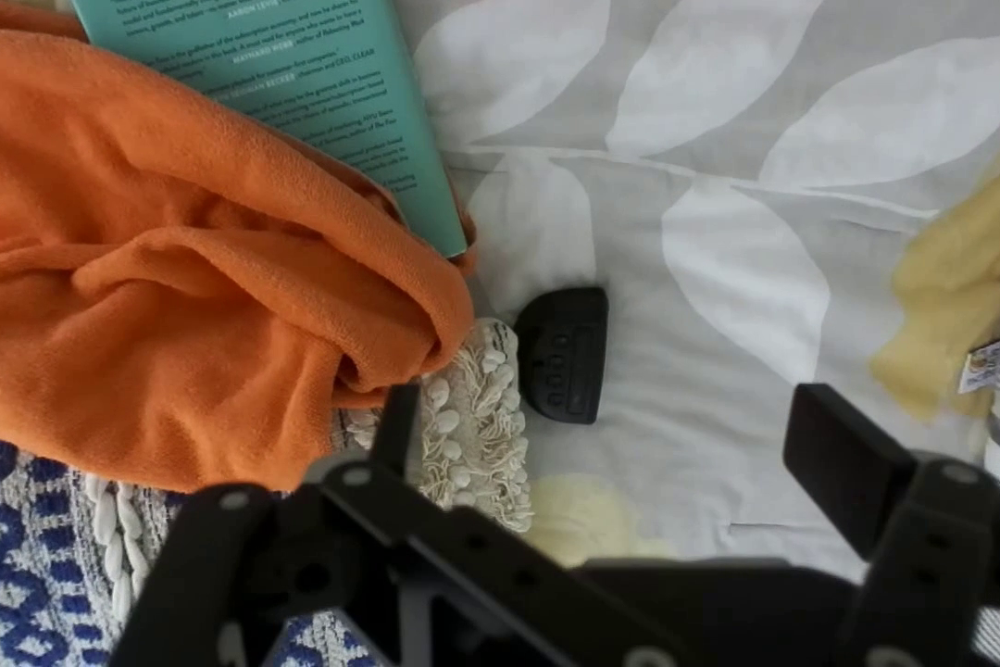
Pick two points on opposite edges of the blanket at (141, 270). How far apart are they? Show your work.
True span ≈ 20.1 cm
Edge pixels: (85, 471), (193, 90)
Span in pixels = √((193 - 85)² + (471 - 90)²) = 396 px
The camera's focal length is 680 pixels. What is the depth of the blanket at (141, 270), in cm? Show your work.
Distance = focal length · true span / span in pixels = 680 · 20.1 / 396 = 34.5 cm
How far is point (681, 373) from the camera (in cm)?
52.0
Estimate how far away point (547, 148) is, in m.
0.435
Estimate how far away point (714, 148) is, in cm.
44.5
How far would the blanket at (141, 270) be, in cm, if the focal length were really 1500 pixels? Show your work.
Distance = focal length · true span / span in pixels = 1500 · 20.1 / 396 = 76.1 cm
